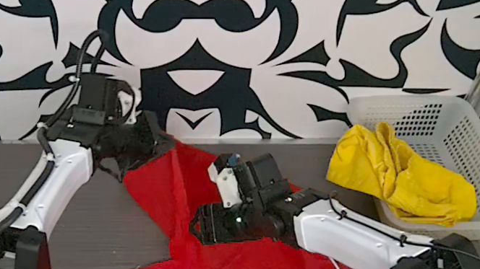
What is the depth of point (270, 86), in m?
1.180
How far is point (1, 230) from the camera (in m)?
0.628
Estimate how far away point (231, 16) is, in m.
1.057
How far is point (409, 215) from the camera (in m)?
0.980
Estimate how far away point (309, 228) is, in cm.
70.0
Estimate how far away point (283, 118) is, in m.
1.244
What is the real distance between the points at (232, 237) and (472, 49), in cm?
67.6
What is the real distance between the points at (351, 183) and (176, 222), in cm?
36.3
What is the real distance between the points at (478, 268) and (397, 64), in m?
0.702
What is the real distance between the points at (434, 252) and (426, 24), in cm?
67.2
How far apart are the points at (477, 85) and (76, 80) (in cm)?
85.8
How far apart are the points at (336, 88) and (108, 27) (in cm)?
50.7
